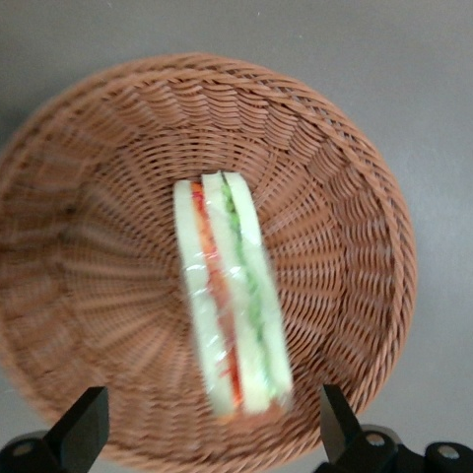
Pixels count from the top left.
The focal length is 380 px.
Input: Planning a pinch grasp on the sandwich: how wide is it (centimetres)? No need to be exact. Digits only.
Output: 5
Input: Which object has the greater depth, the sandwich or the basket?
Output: basket
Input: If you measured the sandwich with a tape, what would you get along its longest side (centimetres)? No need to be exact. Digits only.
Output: 15
